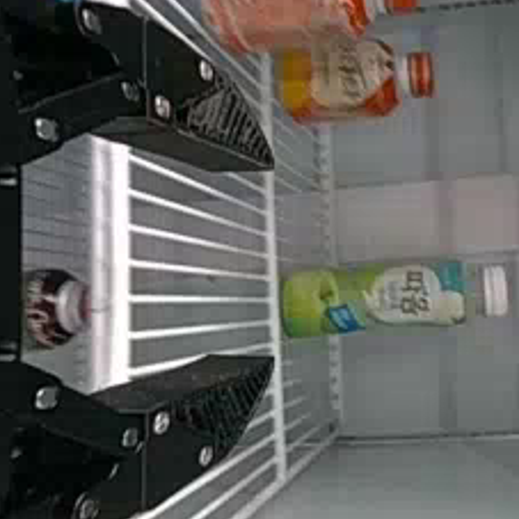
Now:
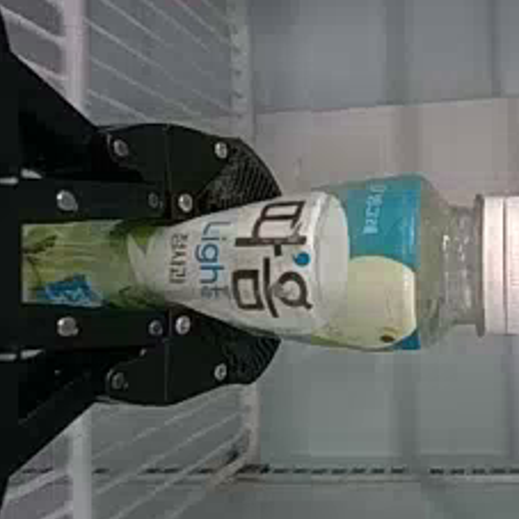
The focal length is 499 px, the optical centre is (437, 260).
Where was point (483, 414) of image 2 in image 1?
[504, 397]
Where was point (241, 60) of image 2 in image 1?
[327, 154]
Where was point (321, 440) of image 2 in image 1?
[388, 420]
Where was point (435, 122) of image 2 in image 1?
[464, 193]
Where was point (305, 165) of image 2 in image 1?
[373, 225]
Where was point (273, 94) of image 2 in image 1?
[348, 175]
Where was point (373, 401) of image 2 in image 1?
[425, 391]
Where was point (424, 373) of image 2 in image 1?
[460, 370]
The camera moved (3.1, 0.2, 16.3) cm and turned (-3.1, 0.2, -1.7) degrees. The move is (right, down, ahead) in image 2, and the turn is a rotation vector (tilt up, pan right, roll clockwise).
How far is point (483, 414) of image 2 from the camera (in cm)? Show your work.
In image 1: (504, 397)
Lens distortion: small
With the camera's turn undone = (504, 397) rotated by (3.1, -0.2, 1.7) degrees = (498, 370)
Shift in y = 370 - 414 = -44 px
Pixels from centre = 370 - 260 = 110 px
Depth = (focal length * move down - pixels from centre * move ahead) / shift = (499 * 0.2 - 110 * 16.3) / (-44) = (99.8 - 1793) / (-44) = -1693.2 / (-44) = 38.5 cm
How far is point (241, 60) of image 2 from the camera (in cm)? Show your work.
In image 1: (327, 154)
Lens distortion: small
With the camera's turn undone = (327, 154) rotated by (3.1, -0.2, 1.7) degrees = (327, 122)
Shift in x = 327 - 241 = 86 px
Pixels from centre = 327 - 437 = -110 px
Depth = (focal length * move right - pixels from centre * move ahead) / shift = (499 * 3.1 - (-110) * 16.3) / 86 = (1546.9 - (-1793)) / 86 = 3339.9 / 86 = 38.8 cm
